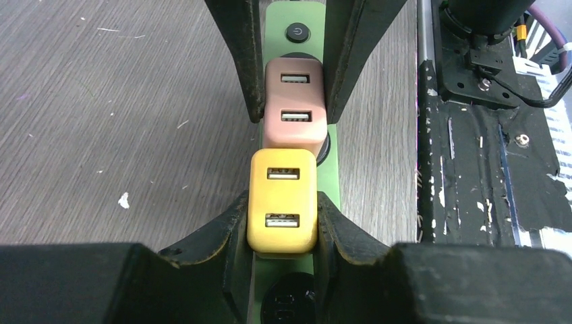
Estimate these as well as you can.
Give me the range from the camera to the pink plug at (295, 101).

Approx. 120 mm

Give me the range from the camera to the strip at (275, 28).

Approx. 198 mm

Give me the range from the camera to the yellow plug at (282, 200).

Approx. 107 mm

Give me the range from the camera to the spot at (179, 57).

Approx. 236 mm

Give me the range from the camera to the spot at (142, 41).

Approx. 238 mm

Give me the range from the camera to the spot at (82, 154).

Approx. 191 mm

